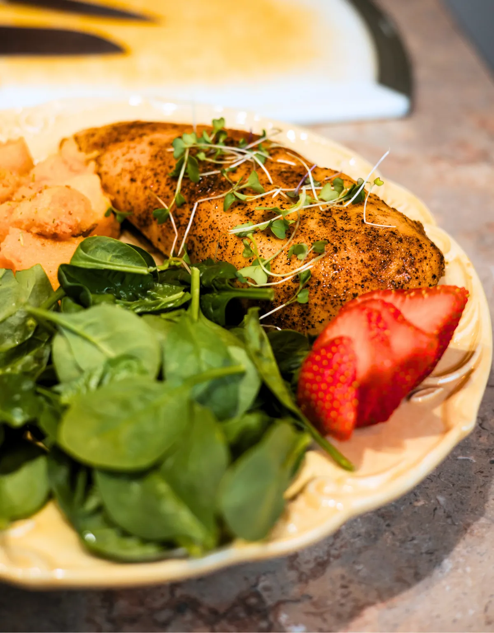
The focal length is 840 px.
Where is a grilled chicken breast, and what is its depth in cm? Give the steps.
Location: (210, 225)
Endpoints: (74, 137), (436, 283)
Span in the image = √((436 − 74)² + (283 − 137)²) = 390 px
Physical span ≈ 16.0 cm
Distance from the camera = focal length × physical span / span in the image = 840 × 16.0 / 390 = 34.5 cm
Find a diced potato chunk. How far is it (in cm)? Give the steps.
Location: (56, 213)
Endpoints: (12, 213), (101, 214)
Span in the image = √((101 − 12)² + (214 − 213)²) = 89 px
Physical span ≈ 3.8 cm
Distance from the camera = focal length × physical span / span in the image = 840 × 3.8 / 89 = 35.9 cm
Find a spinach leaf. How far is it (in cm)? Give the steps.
Location: (173, 488)
Endpoints: (129, 532), (224, 440)
Span in the image = √((224 − 129)² + (532 − 440)²) = 132 px
Physical span ≈ 4.0 cm
Distance from the camera = focal length × physical span / span in the image = 840 × 4.0 / 132 = 25.5 cm
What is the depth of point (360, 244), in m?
0.328
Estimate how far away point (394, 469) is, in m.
0.277
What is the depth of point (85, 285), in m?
0.317
